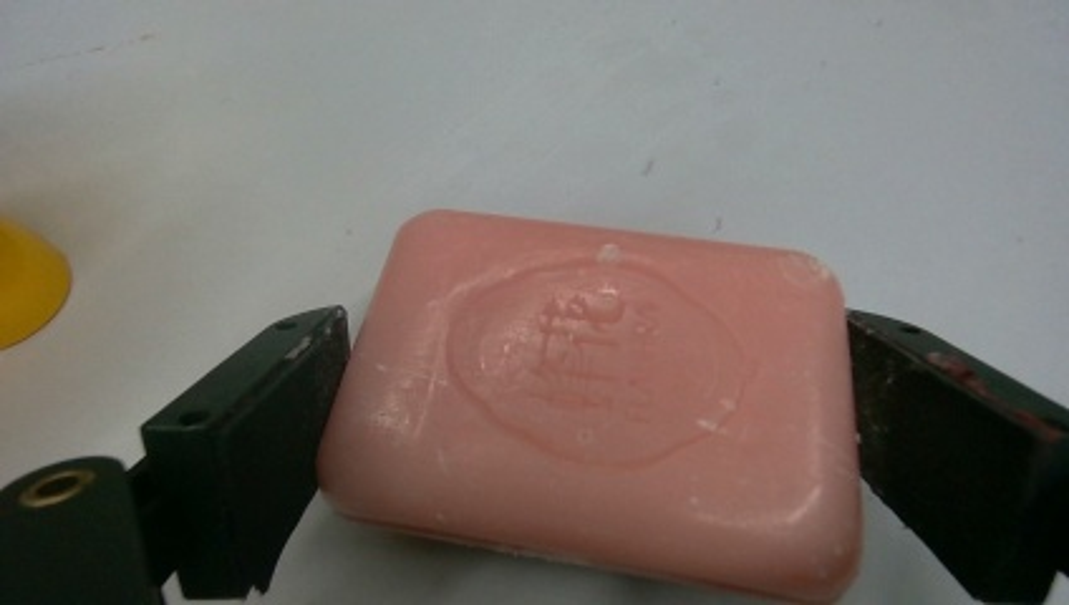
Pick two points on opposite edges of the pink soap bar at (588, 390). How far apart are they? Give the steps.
Physical span: about 7.0 cm
Edges: (356, 352), (854, 435)
Apparent span = sqrt((854 - 356)^2 + (435 - 352)^2) = 505 px
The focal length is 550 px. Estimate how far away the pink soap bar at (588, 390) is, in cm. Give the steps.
Distance = focal length * physical span / apparent span = 550 * 7.0 / 505 = 7.6 cm
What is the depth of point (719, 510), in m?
0.067
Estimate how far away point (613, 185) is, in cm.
13.1
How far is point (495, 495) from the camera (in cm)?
7.0
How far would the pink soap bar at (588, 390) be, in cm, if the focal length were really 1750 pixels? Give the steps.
Distance = focal length * physical span / apparent span = 1750 * 7.0 / 505 = 24.3 cm
